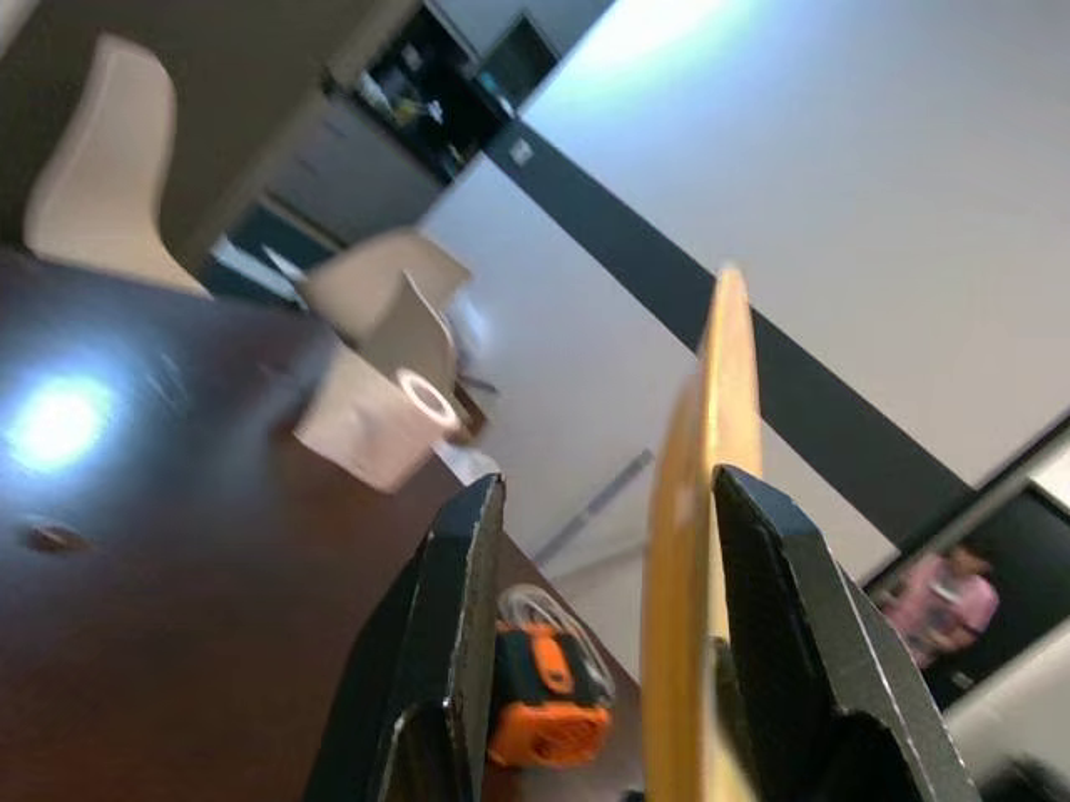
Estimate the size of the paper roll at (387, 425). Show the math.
Actual span ≈ 11.5 cm
Opposite edges: (320, 390), (431, 449)
Span in pixels = sqrt((431 - 320)^2 + (449 - 390)^2) = 126 px
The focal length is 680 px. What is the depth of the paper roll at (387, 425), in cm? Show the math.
Distance = focal length * actual span / span in pixels = 680 * 11.5 / 126 = 62.1 cm
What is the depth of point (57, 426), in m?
0.402
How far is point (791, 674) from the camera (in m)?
0.073
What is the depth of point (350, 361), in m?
0.630
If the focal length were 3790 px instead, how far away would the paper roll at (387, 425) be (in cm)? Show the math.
Distance = focal length * actual span / span in pixels = 3790 * 11.5 / 126 = 345.9 cm
